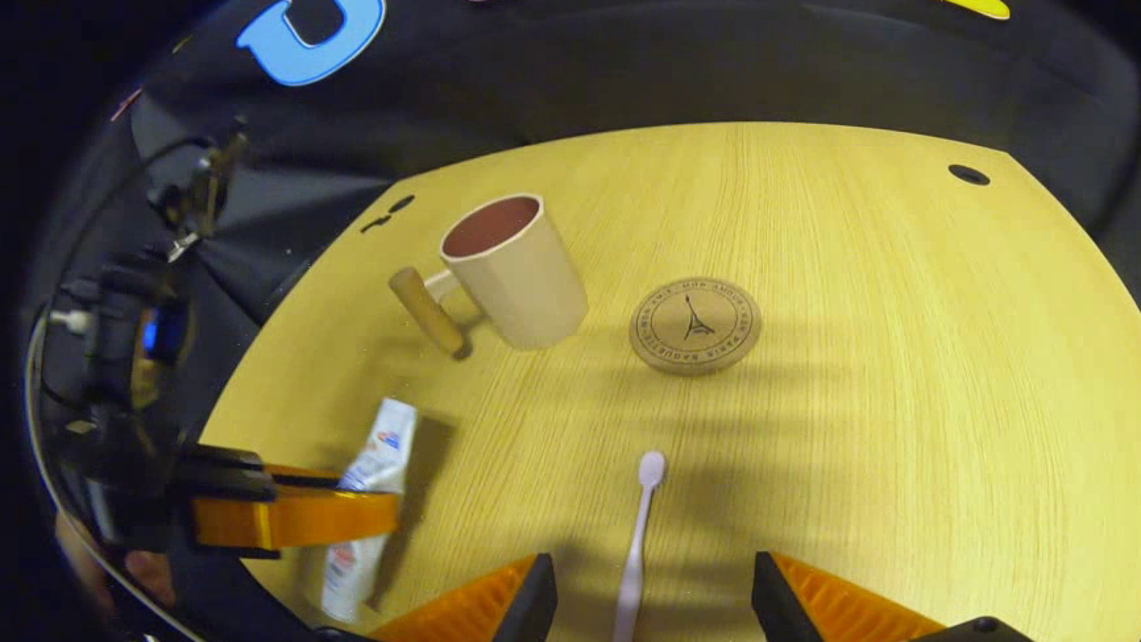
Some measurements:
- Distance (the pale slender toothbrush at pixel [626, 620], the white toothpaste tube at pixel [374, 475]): 16.1 cm
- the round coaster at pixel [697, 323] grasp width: 8.9 cm
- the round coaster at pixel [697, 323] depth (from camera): 28.5 cm
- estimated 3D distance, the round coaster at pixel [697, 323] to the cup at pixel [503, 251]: 13.8 cm
